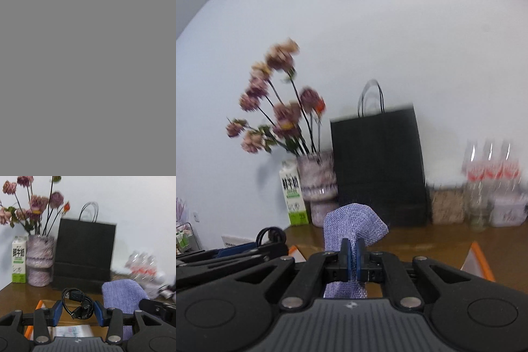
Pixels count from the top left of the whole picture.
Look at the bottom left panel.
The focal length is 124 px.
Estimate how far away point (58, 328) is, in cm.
24.7
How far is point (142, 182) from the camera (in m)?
0.521
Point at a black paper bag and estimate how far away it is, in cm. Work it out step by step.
Location: (84, 256)
Edge pixels: (55, 253), (111, 259)
Size in pixels = sqrt((111 - 55)^2 + (259 - 253)^2) = 56 px
True size: about 24.7 cm
Distance from the camera = focal length * true size / size in pixels = 124 * 24.7 / 56 = 54.7 cm
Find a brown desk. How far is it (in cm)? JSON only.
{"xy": [13, 298], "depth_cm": 42.4}
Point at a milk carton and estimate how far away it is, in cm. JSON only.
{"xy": [18, 261], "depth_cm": 54.6}
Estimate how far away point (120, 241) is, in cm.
62.1
